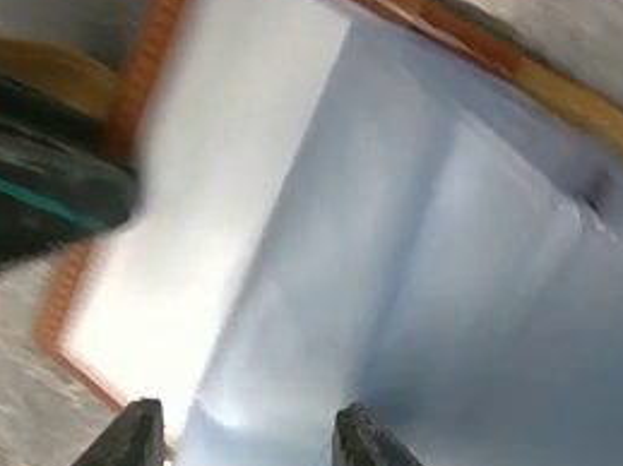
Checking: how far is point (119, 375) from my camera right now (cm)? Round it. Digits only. 19
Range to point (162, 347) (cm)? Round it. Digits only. 18
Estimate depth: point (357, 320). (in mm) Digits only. 155
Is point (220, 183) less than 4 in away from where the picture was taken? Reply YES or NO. NO
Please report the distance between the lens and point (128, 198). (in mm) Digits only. 169
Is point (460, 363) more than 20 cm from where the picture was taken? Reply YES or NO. NO
